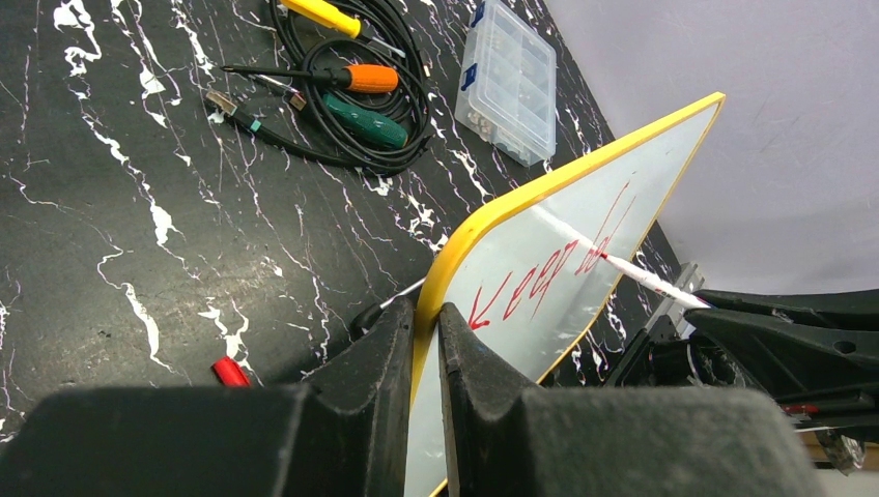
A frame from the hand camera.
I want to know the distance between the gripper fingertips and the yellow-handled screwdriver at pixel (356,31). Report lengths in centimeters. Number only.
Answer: 38.2
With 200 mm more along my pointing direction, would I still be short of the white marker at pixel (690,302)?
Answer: No.
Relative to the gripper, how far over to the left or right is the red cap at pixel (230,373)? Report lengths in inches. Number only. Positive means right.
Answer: -5.1
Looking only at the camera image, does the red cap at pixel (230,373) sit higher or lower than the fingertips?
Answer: Lower.
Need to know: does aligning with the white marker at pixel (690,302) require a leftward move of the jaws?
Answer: No.
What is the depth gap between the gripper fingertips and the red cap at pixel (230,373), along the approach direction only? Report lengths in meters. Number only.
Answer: 0.044
